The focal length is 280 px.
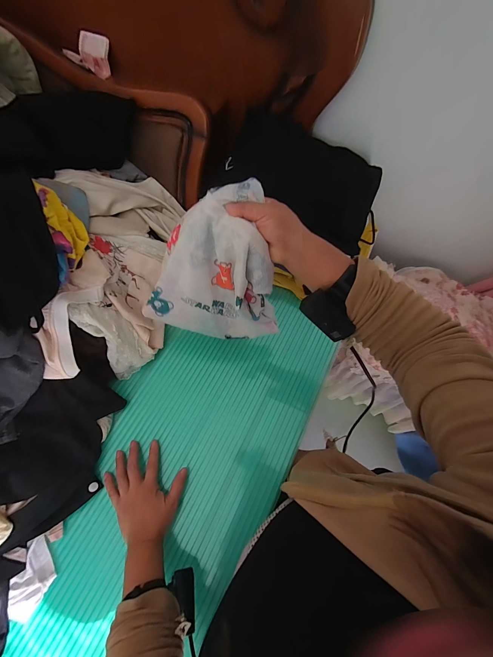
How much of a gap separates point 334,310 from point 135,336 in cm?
39.1

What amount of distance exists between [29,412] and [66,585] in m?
0.277

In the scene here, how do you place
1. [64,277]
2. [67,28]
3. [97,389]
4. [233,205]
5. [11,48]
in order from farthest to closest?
[67,28]
[11,48]
[97,389]
[64,277]
[233,205]

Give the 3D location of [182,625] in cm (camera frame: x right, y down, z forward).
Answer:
(-8.0, 36.9, 34.2)

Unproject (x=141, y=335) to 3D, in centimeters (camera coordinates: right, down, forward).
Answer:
(-21.0, 1.3, 55.4)

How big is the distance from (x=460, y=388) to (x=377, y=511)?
12.8cm

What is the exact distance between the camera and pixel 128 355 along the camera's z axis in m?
0.537

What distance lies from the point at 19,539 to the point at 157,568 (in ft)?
0.709

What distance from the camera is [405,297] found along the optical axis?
323 millimetres

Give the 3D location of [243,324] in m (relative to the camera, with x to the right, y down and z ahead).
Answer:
(-0.005, -0.007, 0.521)

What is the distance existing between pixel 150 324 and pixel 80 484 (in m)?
0.306

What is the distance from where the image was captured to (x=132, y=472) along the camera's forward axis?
474 millimetres

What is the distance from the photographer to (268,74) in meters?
0.598

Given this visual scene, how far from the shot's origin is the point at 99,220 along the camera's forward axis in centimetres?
56.8

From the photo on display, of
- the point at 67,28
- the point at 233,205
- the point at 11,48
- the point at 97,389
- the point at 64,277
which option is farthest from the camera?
the point at 67,28

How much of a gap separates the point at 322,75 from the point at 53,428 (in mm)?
806

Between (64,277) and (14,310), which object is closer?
(14,310)

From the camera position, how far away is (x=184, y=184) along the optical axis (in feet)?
2.265

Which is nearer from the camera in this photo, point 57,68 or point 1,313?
point 1,313

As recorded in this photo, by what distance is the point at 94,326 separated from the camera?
0.489 meters

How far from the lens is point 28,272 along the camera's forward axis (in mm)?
402

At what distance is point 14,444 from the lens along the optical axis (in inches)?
17.03

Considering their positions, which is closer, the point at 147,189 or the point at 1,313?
the point at 1,313
